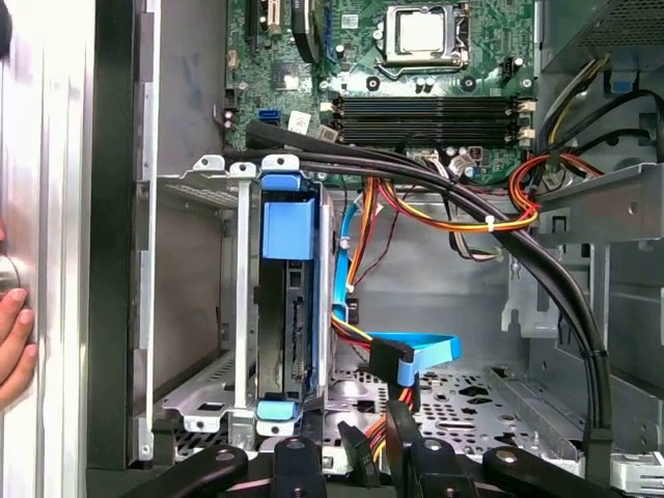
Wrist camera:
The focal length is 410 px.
What distance separates the disk at pixel [293, 323] from the camera?
Answer:
About 19.3 centimeters.
Estimate the camera's range to point [90, 100].
Answer:
36.5 centimeters.
Can you tell me which is farther away, point [434, 405] or point [614, 192]?
Answer:
Farther: point [434, 405]
Has point [123, 285] got more than 30 centimeters of space between it and the camera?
Answer:
no
